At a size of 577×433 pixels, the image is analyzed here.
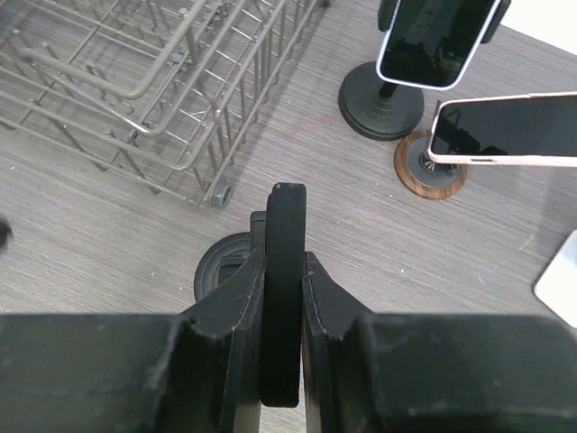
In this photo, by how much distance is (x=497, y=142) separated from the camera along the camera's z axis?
0.332 m

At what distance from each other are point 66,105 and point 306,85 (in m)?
0.296

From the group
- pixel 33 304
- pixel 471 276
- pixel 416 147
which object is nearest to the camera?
pixel 33 304

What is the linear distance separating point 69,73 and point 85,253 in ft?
0.869

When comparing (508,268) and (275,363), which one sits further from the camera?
(508,268)

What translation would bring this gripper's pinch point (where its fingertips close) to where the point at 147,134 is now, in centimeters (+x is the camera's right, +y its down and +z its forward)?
(-7.7, -6.3, 4.7)

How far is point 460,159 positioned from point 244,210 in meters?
0.233

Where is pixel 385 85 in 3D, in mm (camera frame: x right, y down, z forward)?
(116, -158, 425)

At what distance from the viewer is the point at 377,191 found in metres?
0.429

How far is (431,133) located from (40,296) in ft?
1.453

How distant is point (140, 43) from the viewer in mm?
447

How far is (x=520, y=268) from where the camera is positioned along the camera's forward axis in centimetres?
41.9

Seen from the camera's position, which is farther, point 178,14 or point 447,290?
point 178,14

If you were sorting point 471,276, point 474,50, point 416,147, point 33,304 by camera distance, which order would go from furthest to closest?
point 416,147 → point 471,276 → point 33,304 → point 474,50

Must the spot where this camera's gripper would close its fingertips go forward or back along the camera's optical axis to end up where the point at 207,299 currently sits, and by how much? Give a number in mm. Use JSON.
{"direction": "back", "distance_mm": 60}

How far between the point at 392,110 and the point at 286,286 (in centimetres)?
38.8

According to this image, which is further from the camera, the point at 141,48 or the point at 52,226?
the point at 141,48

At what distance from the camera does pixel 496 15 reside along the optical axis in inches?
10.50

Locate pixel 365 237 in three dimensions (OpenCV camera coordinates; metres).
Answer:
(0.088, 0.025, 0.412)

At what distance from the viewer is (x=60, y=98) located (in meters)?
0.422

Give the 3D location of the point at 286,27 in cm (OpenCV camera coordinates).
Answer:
(-0.5, -25.7, 47.8)

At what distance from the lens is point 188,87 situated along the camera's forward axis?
8.24 inches

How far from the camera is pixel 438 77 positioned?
1.018 ft

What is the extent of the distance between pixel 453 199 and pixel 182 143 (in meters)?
0.337

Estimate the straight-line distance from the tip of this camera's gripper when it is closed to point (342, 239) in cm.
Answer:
26.7

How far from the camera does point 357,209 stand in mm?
420

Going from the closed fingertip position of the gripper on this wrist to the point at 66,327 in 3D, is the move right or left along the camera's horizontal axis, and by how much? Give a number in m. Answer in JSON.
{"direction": "left", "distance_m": 0.018}
